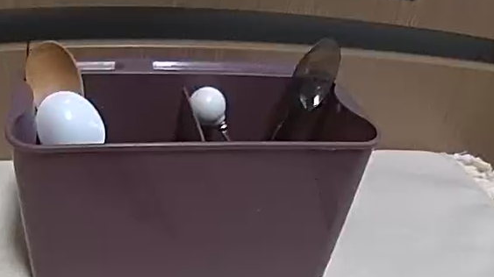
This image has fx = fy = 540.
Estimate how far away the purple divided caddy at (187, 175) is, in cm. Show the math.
Actual size ≈ 17.5 cm
Endpoints: (16, 184), (365, 166)
Size in pixels = √((365 - 16)² + (184 - 166)²) = 349 px
Distance from the camera = focal length · actual size / size in pixels = 540 · 17.5 / 349 = 27.1 cm
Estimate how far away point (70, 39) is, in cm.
35.0
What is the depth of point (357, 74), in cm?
42.3
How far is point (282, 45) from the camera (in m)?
0.397
